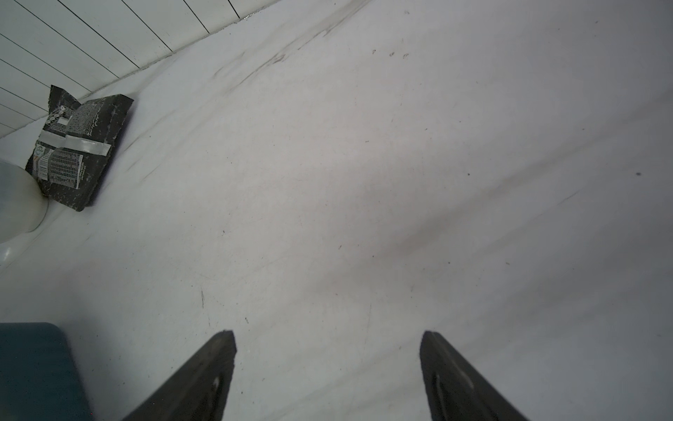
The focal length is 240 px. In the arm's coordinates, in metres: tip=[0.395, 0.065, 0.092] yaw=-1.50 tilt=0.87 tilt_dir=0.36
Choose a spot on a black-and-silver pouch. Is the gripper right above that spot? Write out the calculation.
Black-and-silver pouch: pixel (78, 146)
Spot straight below the gripper: (362, 328)
Offset right in the image ~ -0.385 m
Offset up in the image ~ 0.206 m
Image right, in the arm's axes = (cos(yaw), sin(yaw)) = (cos(-1.50), sin(-1.50)) = (0.071, -0.997)
Image up, in the arm's axes = (-sin(yaw), cos(yaw)) = (0.997, 0.071)
Move = offset right * image right + offset up * image up = -0.385 * (0.071, -0.997) + 0.206 * (0.997, 0.071) = (0.178, 0.398) m
Target = tip + move = (0.395, 0.065) + (0.178, 0.398) = (0.573, 0.463) m
Distance to move = sqrt(0.178**2 + 0.398**2) = 0.436 m
Lined up (within 0.02 m)? 0.436 >= 0.02, so no
